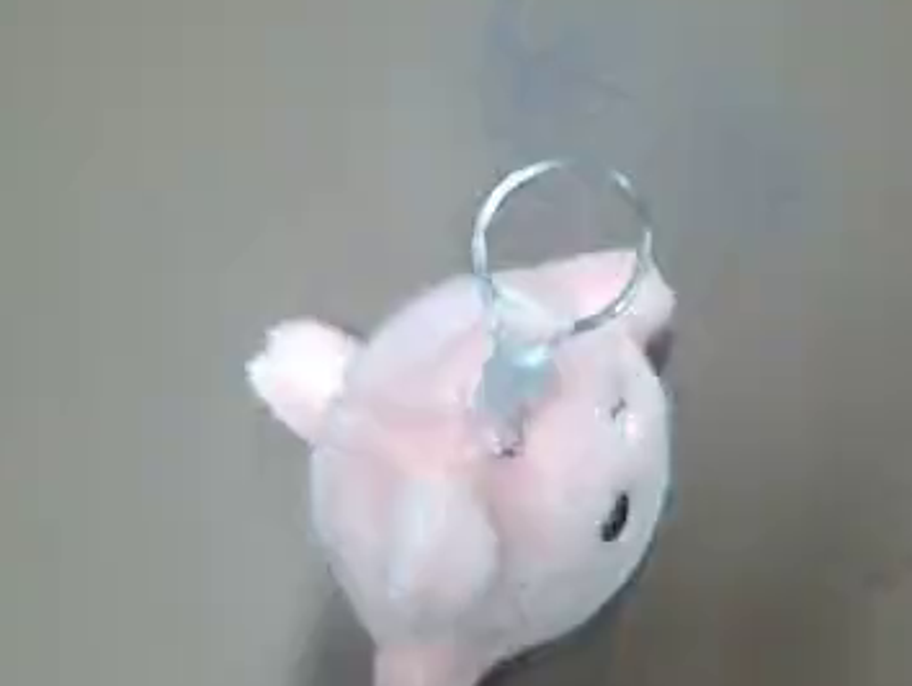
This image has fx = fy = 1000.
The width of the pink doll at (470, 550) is 2.8 in.
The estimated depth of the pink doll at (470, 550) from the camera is 6.7 in.
